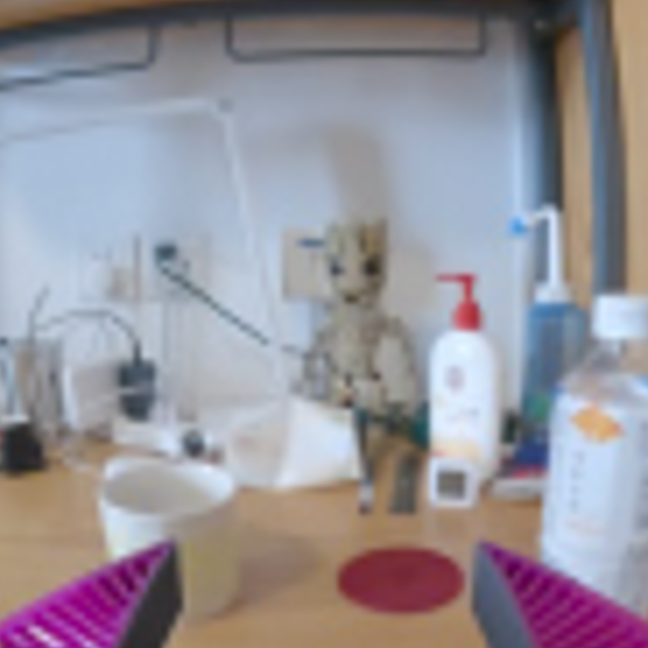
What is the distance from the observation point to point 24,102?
28.87 inches

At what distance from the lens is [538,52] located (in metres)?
0.69

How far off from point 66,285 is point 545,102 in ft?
2.16

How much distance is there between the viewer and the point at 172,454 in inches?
25.13

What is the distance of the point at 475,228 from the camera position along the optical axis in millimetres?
757

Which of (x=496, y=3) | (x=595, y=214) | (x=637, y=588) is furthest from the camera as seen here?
(x=496, y=3)

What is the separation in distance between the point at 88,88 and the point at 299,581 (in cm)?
66.1

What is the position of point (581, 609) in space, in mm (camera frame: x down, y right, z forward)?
(58, 51, 106)

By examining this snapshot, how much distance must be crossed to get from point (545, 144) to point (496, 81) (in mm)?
111

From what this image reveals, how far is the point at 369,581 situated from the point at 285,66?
0.61 m

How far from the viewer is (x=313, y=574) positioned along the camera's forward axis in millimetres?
406

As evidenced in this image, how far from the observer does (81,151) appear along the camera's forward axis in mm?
743

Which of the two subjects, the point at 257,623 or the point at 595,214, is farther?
the point at 595,214

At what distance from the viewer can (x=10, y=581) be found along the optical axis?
14.72 inches

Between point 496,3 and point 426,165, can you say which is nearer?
point 496,3

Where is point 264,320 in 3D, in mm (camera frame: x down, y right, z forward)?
(-4, -75, 766)

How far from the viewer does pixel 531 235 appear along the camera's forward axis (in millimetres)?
728
